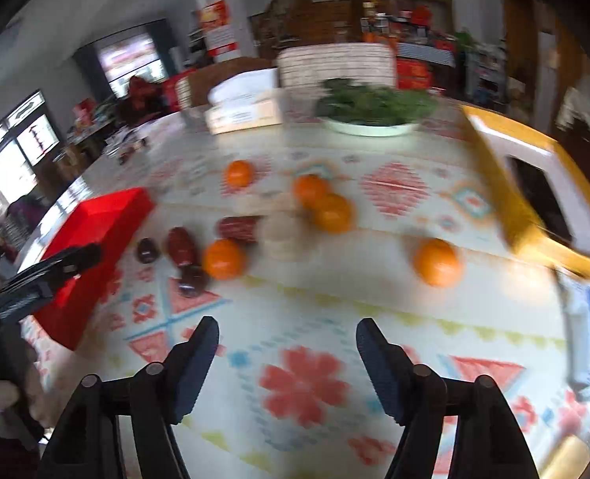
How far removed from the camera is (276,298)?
0.176 meters

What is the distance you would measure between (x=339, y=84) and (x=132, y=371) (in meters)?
0.481

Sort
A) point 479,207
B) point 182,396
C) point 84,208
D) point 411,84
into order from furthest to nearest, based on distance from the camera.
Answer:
point 411,84 → point 84,208 → point 479,207 → point 182,396

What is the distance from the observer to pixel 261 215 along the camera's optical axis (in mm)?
218

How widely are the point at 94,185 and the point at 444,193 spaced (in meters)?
0.763

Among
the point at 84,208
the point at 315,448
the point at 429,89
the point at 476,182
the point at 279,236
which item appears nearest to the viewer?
the point at 315,448

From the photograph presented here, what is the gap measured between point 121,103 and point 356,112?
3817 millimetres

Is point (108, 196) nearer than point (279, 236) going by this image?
No

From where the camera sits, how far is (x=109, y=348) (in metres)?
0.163

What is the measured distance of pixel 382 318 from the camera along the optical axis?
15.0cm

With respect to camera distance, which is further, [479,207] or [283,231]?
[479,207]

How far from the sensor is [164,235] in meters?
0.253

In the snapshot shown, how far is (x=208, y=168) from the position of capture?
0.338 meters

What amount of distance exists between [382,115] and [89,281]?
1.387ft

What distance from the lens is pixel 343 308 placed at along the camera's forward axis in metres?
0.161

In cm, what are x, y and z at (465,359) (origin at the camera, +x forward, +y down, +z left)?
(11.6, 7.6, -11.4)

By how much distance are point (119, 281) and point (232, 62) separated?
92.6 centimetres

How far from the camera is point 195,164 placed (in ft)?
1.189

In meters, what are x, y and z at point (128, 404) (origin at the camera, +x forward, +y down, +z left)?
(0.048, 0.050, 0.051)

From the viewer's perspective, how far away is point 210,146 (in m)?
0.401

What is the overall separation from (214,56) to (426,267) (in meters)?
2.949

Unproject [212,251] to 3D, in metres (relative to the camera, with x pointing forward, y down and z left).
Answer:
(0.181, 0.009, 0.064)
